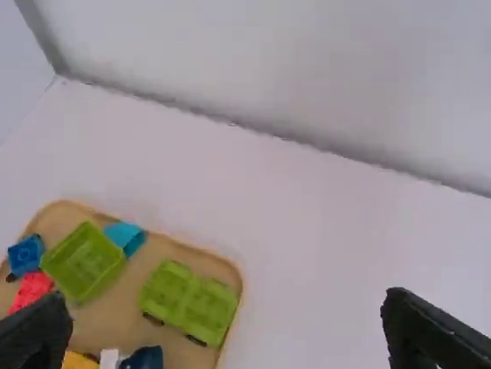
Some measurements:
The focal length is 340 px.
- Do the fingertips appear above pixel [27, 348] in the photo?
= yes
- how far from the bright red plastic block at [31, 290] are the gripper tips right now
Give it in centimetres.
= 35.2
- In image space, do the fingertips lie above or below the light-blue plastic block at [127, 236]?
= below
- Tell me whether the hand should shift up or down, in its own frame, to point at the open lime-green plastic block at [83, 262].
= down
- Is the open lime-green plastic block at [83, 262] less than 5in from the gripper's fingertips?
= no
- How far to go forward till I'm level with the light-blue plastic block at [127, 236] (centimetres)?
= 24.1
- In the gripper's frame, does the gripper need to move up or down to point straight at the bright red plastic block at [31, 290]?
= down
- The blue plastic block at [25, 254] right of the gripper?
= no
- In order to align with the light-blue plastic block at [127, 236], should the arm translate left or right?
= left
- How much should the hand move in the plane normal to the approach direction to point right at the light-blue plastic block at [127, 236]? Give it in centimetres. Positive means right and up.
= [-10.8, -14.4]
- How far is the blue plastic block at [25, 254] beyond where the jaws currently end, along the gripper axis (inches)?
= 9.1
